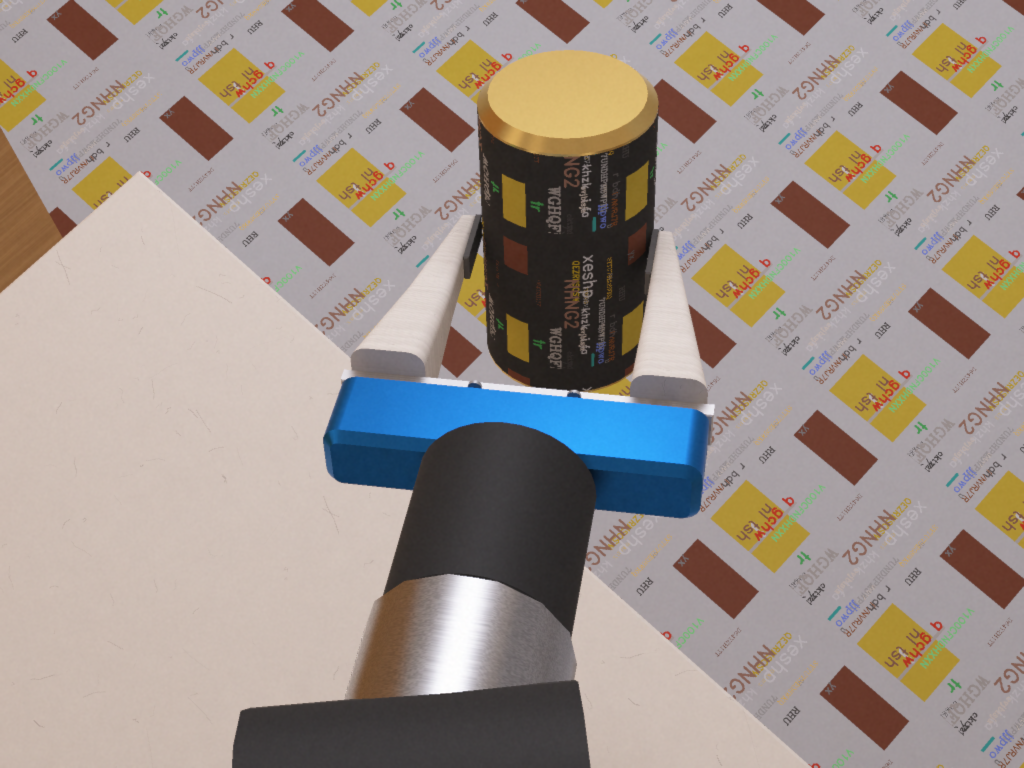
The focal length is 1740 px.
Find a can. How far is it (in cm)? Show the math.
Location: (566, 216)
Endpoints: (482, 221), (653, 221)
Size in pixels = 653 - 482 = 171 px
Actual size ~ 6.4 cm
Depth = focal length * actual size / size in pixels = 1740 * 6.4 / 171 = 65.1 cm
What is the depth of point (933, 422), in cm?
169.6
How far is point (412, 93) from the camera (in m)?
1.838
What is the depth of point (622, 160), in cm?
61.7
